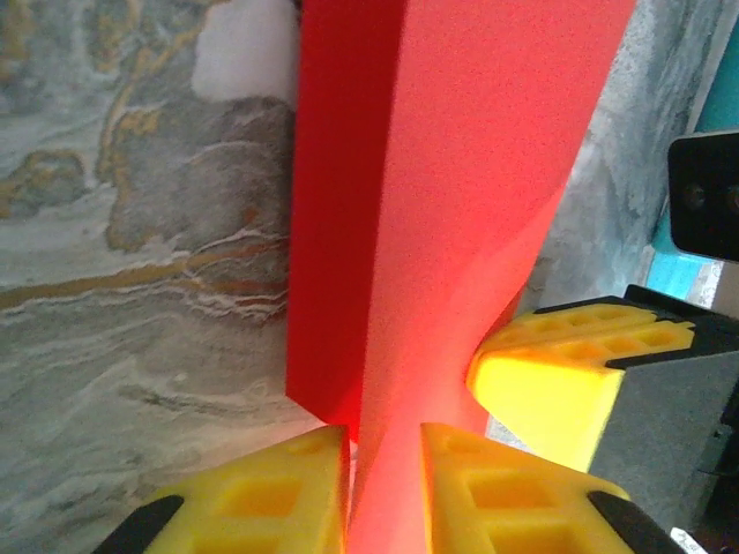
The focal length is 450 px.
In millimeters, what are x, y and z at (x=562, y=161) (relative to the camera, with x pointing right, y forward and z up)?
(55, 133, 34)

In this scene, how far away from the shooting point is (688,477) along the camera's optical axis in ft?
0.43

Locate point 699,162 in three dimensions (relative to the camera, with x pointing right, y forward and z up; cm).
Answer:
(11.2, 15.5, 4.0)

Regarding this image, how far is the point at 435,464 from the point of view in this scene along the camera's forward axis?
0.235ft

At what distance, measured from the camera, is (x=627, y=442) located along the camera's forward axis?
123 mm

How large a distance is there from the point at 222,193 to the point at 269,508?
5.0 cm

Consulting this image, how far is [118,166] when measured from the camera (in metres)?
0.06

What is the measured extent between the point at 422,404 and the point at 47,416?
83 mm

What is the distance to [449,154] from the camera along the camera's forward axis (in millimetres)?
85

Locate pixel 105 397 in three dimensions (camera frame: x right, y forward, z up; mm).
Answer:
(-40, 66, -18)

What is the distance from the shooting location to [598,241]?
199 millimetres

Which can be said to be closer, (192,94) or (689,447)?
(192,94)

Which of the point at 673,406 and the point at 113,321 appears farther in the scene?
the point at 673,406

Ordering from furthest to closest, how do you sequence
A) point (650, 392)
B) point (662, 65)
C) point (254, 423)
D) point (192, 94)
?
1. point (662, 65)
2. point (650, 392)
3. point (254, 423)
4. point (192, 94)

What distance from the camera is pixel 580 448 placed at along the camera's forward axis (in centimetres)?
12.2

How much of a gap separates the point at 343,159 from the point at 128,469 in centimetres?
6.0

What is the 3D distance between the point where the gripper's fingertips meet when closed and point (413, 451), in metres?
0.04

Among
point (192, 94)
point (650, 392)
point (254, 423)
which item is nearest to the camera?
point (192, 94)

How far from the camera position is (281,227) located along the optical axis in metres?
0.08

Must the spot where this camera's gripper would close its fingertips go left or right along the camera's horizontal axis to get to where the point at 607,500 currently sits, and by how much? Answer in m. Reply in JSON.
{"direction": "right", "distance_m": 0.030}

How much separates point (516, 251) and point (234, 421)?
0.09m

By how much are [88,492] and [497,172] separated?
0.10 m

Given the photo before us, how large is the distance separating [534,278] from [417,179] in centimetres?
9.7

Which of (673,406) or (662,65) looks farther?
(662,65)

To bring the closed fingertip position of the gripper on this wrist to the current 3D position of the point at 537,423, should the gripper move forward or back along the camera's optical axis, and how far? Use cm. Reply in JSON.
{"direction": "forward", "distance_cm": 3.5}

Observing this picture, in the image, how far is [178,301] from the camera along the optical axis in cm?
6.9

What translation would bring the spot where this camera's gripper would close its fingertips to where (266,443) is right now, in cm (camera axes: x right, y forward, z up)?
(-2.4, 0.0, 0.1)
